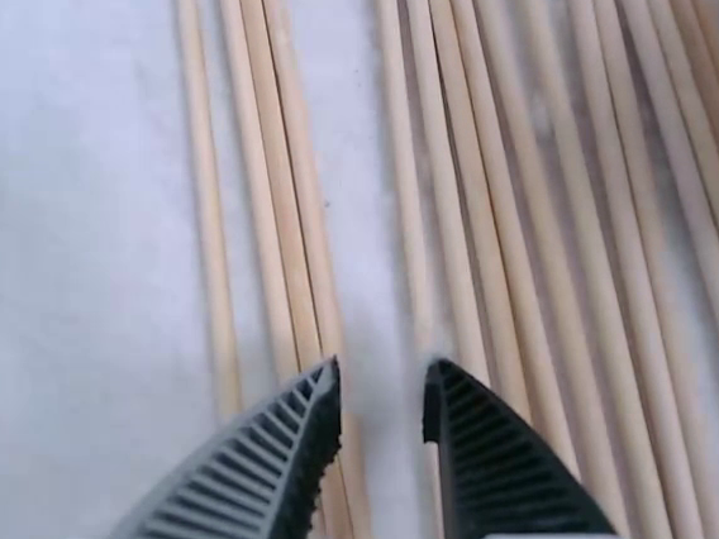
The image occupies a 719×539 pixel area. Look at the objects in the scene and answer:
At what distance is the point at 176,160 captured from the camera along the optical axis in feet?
0.513

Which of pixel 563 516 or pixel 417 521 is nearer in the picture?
pixel 563 516

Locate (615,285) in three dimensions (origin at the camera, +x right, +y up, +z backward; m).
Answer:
(0.063, -0.004, -0.139)

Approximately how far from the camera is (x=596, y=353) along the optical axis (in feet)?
0.448

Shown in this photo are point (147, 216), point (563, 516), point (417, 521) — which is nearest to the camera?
point (563, 516)

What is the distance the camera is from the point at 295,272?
14.7cm

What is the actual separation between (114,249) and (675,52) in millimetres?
154

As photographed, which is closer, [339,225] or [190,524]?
[190,524]

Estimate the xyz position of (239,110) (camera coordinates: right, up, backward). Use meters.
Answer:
(-0.032, 0.043, -0.157)

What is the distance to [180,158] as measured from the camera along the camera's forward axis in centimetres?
15.6

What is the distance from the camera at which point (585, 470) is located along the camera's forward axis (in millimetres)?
132

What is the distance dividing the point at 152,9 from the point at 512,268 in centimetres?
12.4

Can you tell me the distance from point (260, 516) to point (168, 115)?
0.376ft

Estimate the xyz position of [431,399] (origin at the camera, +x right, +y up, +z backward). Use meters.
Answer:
(0.015, -0.027, -0.119)

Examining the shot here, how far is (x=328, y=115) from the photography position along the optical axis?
153 millimetres

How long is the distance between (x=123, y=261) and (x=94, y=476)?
0.178ft

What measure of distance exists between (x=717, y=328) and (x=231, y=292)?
4.70 inches

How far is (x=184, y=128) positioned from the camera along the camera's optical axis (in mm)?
158

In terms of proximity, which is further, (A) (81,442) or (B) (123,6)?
(B) (123,6)

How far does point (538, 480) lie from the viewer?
0.289 feet

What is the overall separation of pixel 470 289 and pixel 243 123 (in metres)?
0.075

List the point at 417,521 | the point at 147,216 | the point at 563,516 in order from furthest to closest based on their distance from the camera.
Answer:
the point at 147,216
the point at 417,521
the point at 563,516

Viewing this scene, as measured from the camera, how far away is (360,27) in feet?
0.516
